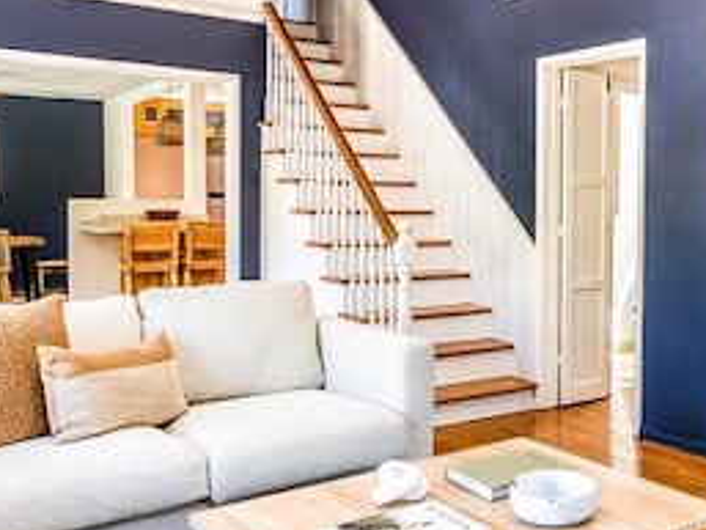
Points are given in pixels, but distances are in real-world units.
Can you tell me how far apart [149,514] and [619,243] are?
4.68 m

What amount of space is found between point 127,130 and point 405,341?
841cm

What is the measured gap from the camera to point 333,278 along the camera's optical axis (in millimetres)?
4837

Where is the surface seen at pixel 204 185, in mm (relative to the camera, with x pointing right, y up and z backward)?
(-1445, 822, -9448)

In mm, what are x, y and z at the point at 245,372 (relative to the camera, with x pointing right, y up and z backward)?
(-376, -405, -3406)

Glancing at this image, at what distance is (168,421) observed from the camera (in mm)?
3062

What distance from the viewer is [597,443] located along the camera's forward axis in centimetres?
414

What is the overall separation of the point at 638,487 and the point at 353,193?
3134mm

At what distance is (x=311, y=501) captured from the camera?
2.21 metres

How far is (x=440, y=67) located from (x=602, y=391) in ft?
7.81

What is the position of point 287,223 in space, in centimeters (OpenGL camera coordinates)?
(-36, 25, -542)

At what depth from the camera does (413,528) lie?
1920 mm

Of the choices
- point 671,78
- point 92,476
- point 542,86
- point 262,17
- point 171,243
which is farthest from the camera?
point 171,243

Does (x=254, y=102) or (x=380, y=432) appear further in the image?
(x=254, y=102)

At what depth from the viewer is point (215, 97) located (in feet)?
32.8

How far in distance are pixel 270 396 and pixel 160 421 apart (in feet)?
1.51

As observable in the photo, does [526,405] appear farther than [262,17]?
No

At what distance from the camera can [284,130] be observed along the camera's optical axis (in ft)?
18.1

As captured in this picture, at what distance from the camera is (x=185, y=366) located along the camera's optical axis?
3.31 meters

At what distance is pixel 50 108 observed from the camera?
1128cm

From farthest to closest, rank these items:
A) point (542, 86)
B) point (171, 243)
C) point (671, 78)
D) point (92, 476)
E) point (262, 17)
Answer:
1. point (171, 243)
2. point (262, 17)
3. point (542, 86)
4. point (671, 78)
5. point (92, 476)

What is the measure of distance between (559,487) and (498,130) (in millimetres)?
3397

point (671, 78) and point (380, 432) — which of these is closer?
point (380, 432)
